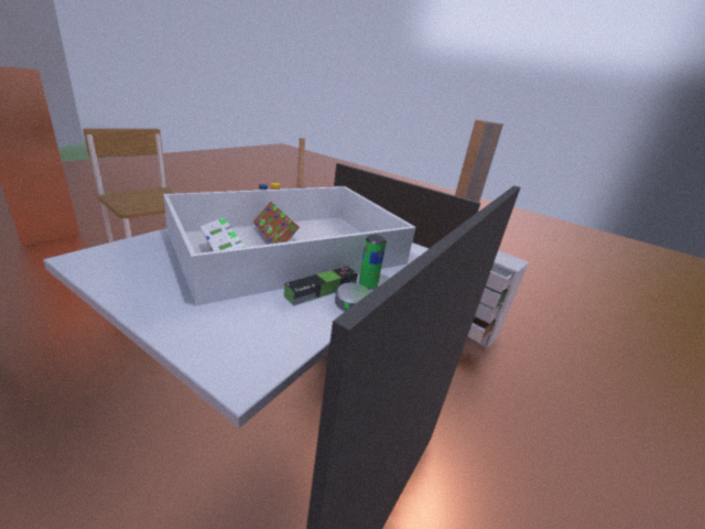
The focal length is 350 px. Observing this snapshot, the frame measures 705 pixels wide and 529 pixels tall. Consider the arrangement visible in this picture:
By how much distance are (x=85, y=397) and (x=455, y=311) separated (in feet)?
5.11

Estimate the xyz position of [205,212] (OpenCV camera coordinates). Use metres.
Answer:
(-0.446, -0.159, 1.064)

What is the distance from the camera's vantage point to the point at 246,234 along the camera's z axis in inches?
43.34

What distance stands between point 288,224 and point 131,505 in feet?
3.43

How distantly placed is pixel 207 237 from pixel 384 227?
526 millimetres

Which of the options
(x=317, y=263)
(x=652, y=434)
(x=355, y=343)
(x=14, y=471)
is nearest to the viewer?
(x=355, y=343)

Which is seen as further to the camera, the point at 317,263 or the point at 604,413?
the point at 604,413

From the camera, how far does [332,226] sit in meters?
1.25

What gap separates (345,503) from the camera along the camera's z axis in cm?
56.7

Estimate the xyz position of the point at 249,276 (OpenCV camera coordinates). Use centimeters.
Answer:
(-23.3, 2.6, 79.3)

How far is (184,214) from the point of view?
1.03m

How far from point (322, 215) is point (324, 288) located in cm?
51.5

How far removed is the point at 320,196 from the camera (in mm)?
1253

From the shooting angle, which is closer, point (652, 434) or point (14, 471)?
point (14, 471)

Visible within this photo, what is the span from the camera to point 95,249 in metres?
0.91

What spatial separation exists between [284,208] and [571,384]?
179.3 centimetres

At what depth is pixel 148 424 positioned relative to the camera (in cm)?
138.4

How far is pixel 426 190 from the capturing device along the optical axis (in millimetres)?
1490

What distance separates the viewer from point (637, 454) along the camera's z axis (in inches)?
61.30

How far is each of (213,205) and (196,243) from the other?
0.14 m

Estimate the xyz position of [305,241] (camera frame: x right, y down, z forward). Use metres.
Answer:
(-0.111, -0.054, 0.832)

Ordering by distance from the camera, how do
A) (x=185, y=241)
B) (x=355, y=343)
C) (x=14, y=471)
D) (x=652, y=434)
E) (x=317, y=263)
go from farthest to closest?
(x=652, y=434), (x=14, y=471), (x=317, y=263), (x=185, y=241), (x=355, y=343)

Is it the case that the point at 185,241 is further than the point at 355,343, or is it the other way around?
the point at 185,241
